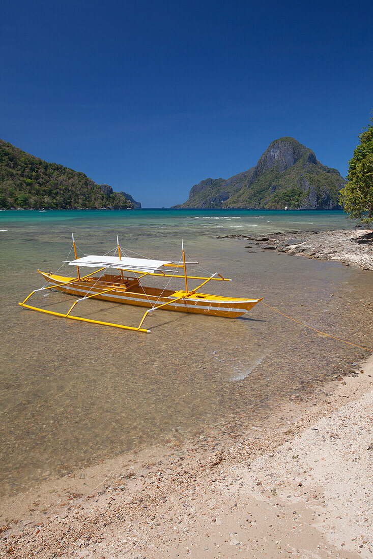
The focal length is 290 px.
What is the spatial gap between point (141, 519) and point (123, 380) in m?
4.01

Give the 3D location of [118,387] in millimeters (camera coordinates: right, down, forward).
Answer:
(-1746, 2803, 7488)

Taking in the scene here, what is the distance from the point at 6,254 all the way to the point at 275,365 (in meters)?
28.6

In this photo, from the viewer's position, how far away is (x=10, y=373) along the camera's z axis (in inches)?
319

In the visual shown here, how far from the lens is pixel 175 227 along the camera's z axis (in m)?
65.2

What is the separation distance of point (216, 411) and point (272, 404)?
133cm

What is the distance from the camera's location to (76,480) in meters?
4.86

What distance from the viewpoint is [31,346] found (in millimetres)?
9766

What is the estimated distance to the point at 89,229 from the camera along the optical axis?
5991cm

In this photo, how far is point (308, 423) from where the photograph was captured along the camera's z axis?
5.87 metres

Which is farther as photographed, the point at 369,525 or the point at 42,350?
the point at 42,350

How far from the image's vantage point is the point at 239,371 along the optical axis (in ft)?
26.9

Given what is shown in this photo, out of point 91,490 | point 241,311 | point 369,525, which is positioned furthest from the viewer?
point 241,311

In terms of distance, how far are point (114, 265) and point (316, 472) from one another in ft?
35.7

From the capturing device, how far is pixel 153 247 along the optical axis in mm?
34062

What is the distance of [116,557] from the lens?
11.5ft

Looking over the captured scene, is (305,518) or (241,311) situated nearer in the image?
(305,518)

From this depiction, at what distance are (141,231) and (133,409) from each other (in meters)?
52.4

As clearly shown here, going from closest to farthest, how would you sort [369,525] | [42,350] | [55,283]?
[369,525] → [42,350] → [55,283]

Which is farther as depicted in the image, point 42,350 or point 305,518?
point 42,350

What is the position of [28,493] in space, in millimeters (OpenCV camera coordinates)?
(-2545, 3453, 4684)

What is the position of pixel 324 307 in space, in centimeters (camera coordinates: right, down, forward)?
(631, 127, 1324)

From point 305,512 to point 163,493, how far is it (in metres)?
2.03
